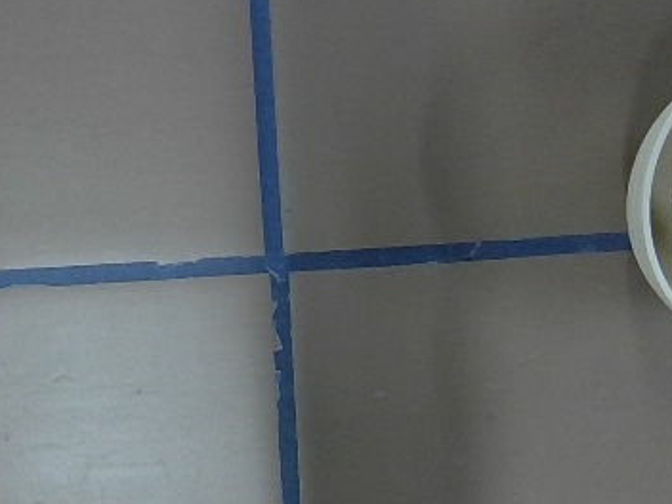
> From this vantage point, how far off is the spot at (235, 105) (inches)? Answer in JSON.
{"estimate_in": 18.2}
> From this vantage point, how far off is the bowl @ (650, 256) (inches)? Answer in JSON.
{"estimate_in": 16.4}
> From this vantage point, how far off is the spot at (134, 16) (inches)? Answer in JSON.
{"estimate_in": 17.9}
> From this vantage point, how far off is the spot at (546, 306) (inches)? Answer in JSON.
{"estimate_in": 19.1}
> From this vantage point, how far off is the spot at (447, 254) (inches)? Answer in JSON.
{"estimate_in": 18.8}
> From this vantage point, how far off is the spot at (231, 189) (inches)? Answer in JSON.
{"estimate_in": 18.3}
